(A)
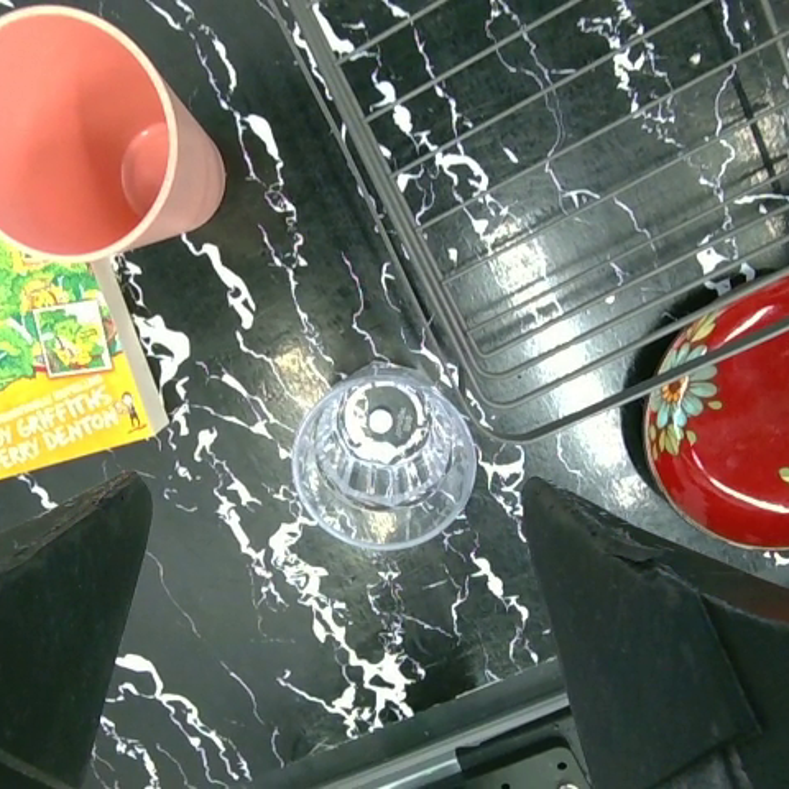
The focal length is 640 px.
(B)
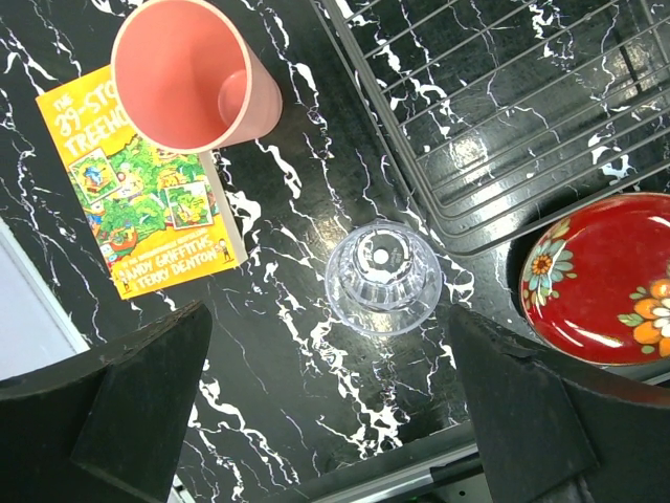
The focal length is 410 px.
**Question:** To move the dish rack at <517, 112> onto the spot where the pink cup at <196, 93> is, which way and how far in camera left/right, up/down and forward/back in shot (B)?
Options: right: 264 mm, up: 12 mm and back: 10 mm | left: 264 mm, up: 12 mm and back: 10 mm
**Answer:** left: 264 mm, up: 12 mm and back: 10 mm

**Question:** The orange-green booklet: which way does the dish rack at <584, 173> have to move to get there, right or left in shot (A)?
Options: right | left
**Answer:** left

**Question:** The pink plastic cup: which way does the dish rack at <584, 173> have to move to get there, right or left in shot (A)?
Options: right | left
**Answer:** left

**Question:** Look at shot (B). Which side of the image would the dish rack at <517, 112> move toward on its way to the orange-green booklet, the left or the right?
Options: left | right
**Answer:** left

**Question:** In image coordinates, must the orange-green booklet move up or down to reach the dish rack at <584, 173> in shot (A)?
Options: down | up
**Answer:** up

